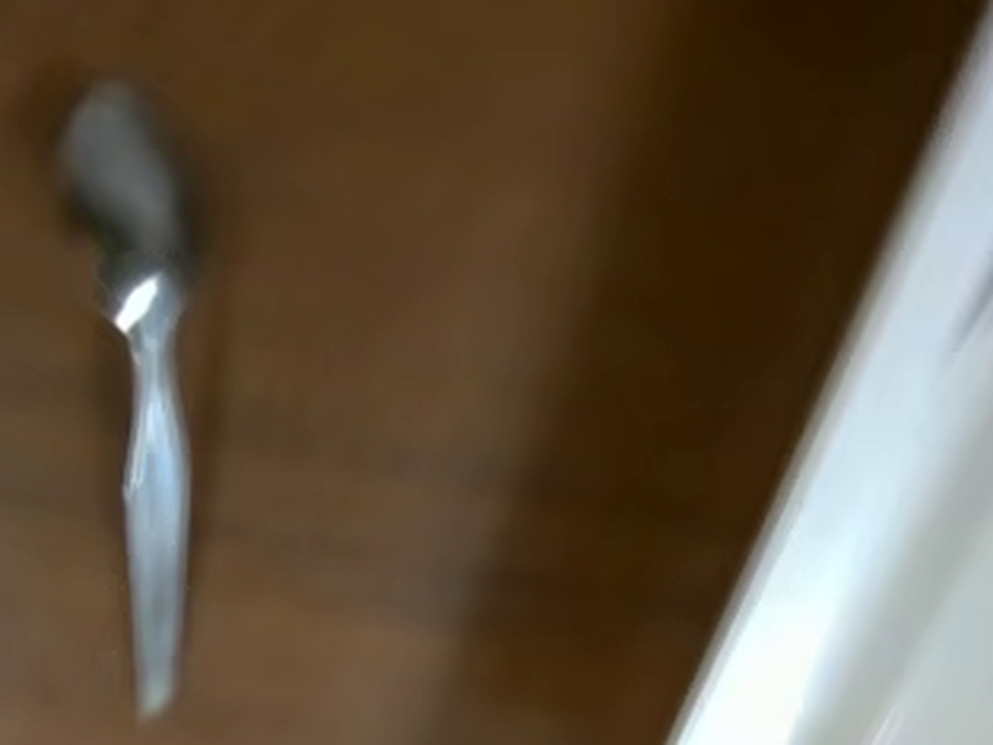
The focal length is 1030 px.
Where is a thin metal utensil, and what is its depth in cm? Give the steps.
Pixel: (125, 188)
Opposite edges: (108, 85), (183, 596)
Span in the image = √((183 − 108)² + (596 − 85)²) = 516 px
Actual span ≈ 10.8 cm
Distance from the camera = focal length × actual span / span in the image = 1030 × 10.8 / 516 = 21.6 cm
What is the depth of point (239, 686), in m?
0.25
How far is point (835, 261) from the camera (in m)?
0.21
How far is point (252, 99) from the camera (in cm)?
19.3
